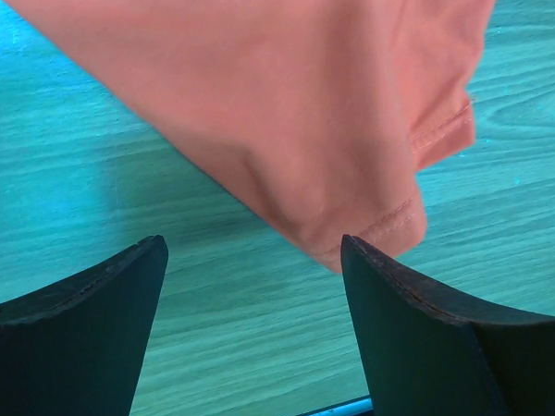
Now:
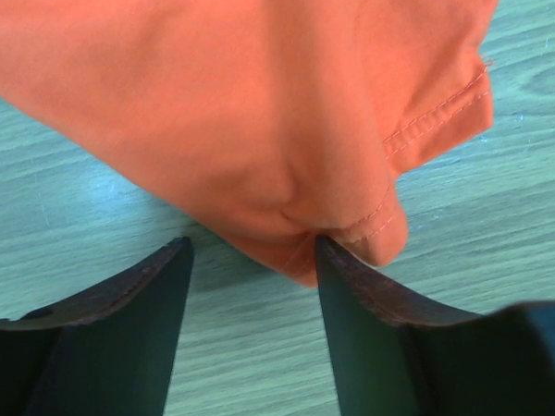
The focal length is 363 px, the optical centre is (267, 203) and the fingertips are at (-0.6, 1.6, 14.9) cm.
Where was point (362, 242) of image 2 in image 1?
[382, 236]
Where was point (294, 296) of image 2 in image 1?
[313, 277]
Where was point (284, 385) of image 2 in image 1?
[293, 361]
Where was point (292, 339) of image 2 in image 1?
[306, 317]
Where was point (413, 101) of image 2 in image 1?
[419, 121]
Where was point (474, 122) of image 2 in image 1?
[461, 140]
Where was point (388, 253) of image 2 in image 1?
[403, 246]
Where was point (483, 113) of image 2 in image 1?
[467, 134]
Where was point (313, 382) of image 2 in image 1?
[317, 358]
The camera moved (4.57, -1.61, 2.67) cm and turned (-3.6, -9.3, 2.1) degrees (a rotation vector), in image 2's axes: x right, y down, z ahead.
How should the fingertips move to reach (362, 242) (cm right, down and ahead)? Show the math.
In image 1: (382, 236)
Lens distortion: small
Without the rotation = (382, 236) rotated by (3.6, 9.3, -2.1) degrees = (451, 209)
Shift in x = 451 - 362 = 89 px
Pixels from centre = 451 - 267 = 184 px
Depth = (focal length * move right - pixels from centre * move ahead) / shift = (363 * 4.57 - 184 * 2.67) / 89 = (1658.91 - 491.28) / 89 = 1167.63 / 89 = 13.1 cm
Right of the camera = (x - centre x) * depth / focal length = (362 - 267) * 13.1 / 363 = 3.4 cm
Down from the camera = (y - centre y) * depth / focal length = (242 - 203) * 13.1 / 363 = 1.4 cm
Offset = (right, down, depth) - fingertips = (3.4, 1.4, 13.1) - (-0.6, 1.6, 14.9) = (4.0, -0.2, -1.8) cm
If I closed now, would that point be between the fingertips? maybe
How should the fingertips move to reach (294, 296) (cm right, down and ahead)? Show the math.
In image 1: (313, 277)
Lens distortion: small
Without the rotation = (313, 277) rotated by (3.6, 9.3, -2.1) degrees = (376, 253)
Shift in x = 376 - 294 = 82 px
Pixels from centre = 376 - 267 = 109 px
Depth = (focal length * move right - pixels from centre * move ahead) / shift = (363 * 4.57 - 109 * 2.67) / 82 = (1658.91 - 291.03) / 82 = 1367.88 / 82 = 16.7 cm
Right of the camera = (x - centre x) * depth / focal length = (294 - 267) * 16.7 / 363 = 1.2 cm
Down from the camera = (y - centre y) * depth / focal length = (296 - 203) * 16.7 / 363 = 4.3 cm
Offset = (right, down, depth) - fingertips = (1.2, 4.3, 16.7) - (-0.6, 1.6, 14.9) = (1.8, 2.7, 1.8) cm
If I closed now, would that point be between the fingertips? no
